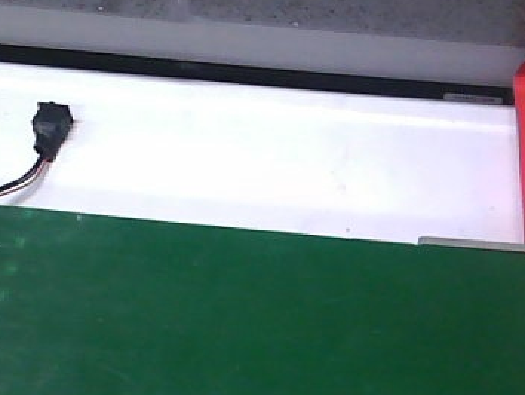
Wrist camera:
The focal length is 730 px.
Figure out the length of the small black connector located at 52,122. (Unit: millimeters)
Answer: About 37 mm.
